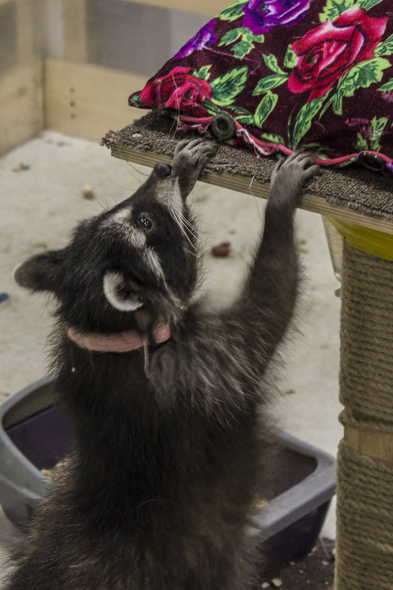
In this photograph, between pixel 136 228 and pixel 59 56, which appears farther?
pixel 59 56

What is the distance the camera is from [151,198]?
2.03 meters

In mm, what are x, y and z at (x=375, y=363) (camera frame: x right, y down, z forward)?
(448, 172, 2037)

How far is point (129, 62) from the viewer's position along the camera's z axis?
5.08 meters

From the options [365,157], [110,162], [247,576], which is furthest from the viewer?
[110,162]

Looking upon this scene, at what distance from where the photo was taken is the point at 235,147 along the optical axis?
6.59 ft

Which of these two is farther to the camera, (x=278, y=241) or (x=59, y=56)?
(x=59, y=56)

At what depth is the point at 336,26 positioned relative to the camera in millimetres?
1946

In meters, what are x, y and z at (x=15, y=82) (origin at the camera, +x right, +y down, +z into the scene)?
(-1.18, -1.38, 5.31)

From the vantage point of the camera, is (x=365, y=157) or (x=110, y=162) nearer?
(x=365, y=157)

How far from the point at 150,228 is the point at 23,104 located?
3.70m

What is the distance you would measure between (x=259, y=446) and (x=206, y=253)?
0.54 metres

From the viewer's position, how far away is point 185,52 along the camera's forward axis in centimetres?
215

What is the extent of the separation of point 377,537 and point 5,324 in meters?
2.25

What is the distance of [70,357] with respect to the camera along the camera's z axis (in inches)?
79.1

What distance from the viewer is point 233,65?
205cm

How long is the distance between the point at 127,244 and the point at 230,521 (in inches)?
29.9

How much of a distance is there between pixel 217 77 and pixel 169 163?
257 mm

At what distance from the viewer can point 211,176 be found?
197cm

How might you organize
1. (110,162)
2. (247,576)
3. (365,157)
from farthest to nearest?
(110,162) > (247,576) > (365,157)

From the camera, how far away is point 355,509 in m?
2.22

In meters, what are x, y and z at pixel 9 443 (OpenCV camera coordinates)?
(-0.64, 0.51, 2.79)

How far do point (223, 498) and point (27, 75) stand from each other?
13.2ft
